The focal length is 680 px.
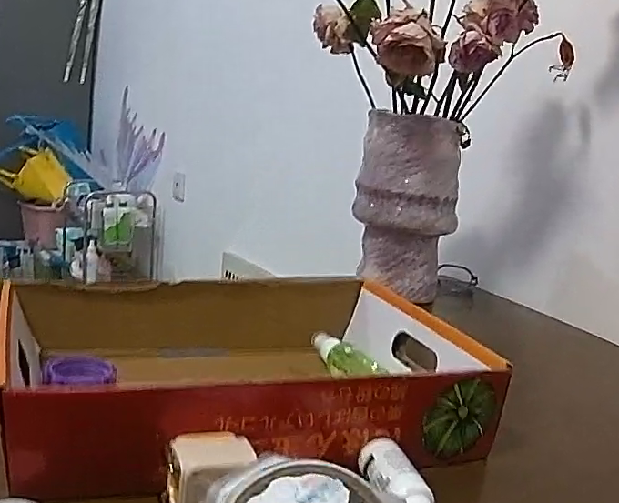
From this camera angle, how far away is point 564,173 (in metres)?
0.893

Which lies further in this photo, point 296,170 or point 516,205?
point 296,170

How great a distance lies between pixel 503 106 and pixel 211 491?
0.832m

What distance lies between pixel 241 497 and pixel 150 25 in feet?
7.750

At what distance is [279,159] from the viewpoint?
1.610 meters

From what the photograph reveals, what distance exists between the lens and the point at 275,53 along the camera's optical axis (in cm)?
161.7

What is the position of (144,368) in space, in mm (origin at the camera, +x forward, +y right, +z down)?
(545, -136, 96)

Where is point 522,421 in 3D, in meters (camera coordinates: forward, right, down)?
(0.533, 0.178, 0.135)

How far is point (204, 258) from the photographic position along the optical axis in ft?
6.493

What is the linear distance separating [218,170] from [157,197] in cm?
49.1

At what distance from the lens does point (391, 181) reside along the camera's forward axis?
833 mm

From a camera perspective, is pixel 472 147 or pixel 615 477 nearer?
pixel 615 477

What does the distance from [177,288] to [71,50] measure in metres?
2.802

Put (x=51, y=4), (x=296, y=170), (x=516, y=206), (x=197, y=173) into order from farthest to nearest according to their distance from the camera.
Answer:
(x=51, y=4) → (x=197, y=173) → (x=296, y=170) → (x=516, y=206)

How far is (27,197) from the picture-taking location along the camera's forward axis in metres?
2.746

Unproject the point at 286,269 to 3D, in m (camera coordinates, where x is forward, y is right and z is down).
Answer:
(1.586, -0.054, 0.042)

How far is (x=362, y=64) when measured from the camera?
1.332 meters

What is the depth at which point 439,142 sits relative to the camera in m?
0.820

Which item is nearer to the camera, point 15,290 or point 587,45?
point 15,290

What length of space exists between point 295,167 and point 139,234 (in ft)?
2.984

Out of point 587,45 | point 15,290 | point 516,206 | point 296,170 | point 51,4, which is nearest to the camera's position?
point 15,290

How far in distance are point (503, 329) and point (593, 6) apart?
0.457m

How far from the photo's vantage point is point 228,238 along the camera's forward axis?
1846 mm
